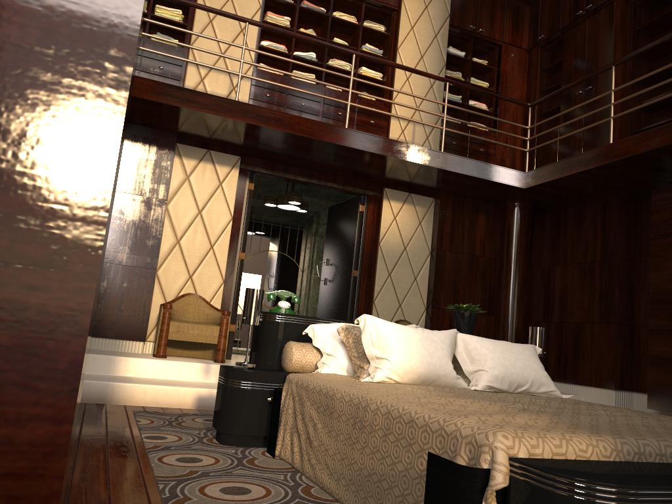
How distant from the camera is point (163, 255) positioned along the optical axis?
5.06 meters

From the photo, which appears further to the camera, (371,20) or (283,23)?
(371,20)

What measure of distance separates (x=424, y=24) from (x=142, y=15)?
20.2 feet

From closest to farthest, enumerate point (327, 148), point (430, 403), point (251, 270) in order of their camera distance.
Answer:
point (430, 403) → point (327, 148) → point (251, 270)

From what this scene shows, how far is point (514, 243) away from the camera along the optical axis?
594 cm

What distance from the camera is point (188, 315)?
4955 millimetres

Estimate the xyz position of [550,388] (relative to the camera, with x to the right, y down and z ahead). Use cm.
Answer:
(102, 64, 276)

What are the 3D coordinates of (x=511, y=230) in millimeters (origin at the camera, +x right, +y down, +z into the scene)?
(1803, -226, 5976)

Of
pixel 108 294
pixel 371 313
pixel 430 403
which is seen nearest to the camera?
pixel 430 403

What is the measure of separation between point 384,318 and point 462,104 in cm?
265

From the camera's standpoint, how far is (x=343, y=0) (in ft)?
20.4

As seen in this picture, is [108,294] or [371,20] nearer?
[108,294]

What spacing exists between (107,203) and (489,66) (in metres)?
6.83

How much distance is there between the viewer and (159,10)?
5442mm

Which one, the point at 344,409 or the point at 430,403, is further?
the point at 344,409

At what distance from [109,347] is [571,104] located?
512 centimetres

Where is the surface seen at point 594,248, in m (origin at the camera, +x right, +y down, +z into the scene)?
(2.57, -0.04, 5.77)

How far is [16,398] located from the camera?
57cm

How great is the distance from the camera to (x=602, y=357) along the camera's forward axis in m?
5.49

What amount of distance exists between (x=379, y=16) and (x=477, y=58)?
4.54 ft

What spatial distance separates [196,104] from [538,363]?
10.5 ft

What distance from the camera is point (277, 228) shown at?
7.49m

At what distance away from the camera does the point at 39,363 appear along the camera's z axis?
581 millimetres
